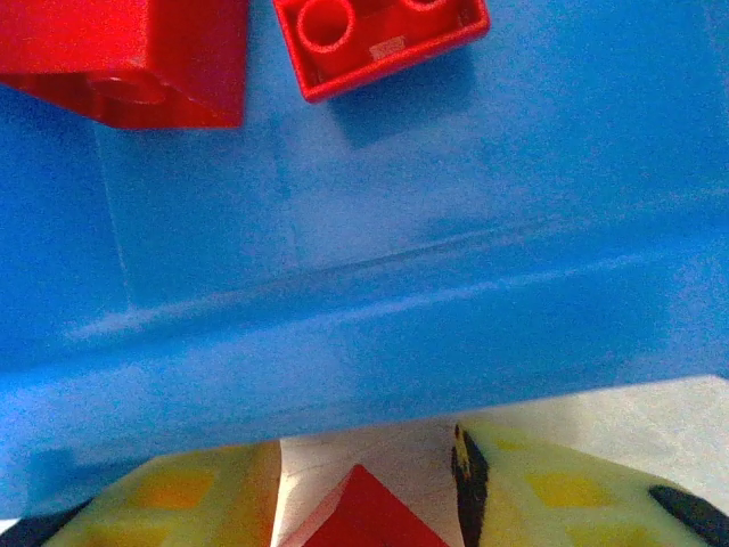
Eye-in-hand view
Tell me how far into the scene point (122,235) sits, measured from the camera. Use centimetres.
About 10.1 centimetres.
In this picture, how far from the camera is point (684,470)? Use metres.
About 0.084 metres.
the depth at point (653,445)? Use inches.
About 3.4 inches.
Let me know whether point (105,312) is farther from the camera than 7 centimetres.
Yep.
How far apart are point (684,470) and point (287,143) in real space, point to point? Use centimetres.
About 10.1 centimetres.
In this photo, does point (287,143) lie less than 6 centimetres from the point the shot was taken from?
Nope.
